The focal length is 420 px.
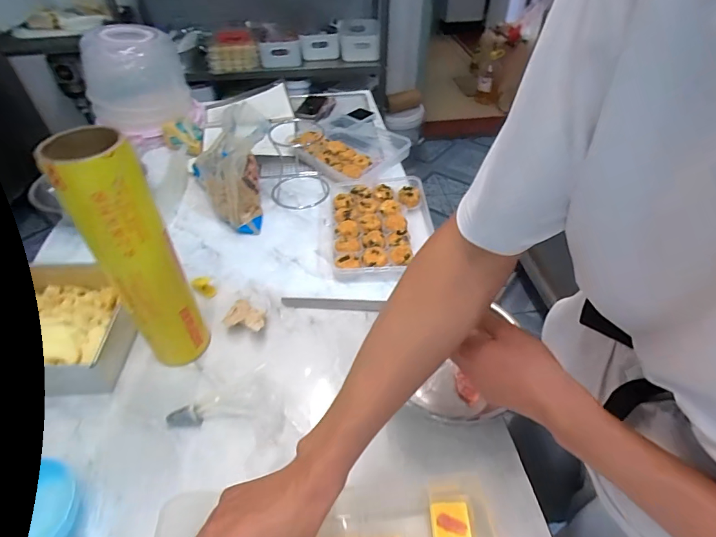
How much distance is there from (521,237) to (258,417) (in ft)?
1.477

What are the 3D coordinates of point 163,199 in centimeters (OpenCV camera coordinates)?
(-43.9, -15.7, 94.3)

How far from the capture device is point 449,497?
48.6cm

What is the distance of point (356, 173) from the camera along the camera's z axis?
3.238 ft

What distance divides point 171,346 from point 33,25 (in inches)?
69.26

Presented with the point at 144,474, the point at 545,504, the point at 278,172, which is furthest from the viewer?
the point at 278,172

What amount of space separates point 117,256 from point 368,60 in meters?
1.806

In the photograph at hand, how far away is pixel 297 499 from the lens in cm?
35.2

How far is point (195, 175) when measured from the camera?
1037mm

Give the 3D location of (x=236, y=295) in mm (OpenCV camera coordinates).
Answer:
(-227, 50, 781)

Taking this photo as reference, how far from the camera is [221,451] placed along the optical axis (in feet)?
1.832

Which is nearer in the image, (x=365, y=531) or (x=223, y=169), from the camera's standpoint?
(x=365, y=531)

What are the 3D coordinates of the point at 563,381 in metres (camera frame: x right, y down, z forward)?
(0.178, 0.098, 0.361)

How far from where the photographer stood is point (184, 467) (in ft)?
1.786

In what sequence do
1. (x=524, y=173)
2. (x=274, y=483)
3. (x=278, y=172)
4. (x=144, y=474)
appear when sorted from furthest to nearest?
(x=278, y=172) → (x=144, y=474) → (x=274, y=483) → (x=524, y=173)

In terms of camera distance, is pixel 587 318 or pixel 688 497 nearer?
pixel 688 497

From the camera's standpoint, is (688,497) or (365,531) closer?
(688,497)

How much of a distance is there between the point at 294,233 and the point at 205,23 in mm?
1651

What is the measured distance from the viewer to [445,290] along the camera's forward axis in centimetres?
36.7

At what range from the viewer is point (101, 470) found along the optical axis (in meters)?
0.546

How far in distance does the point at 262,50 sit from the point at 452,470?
6.059 feet

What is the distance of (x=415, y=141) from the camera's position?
7.880 feet

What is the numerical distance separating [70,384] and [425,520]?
53.4cm
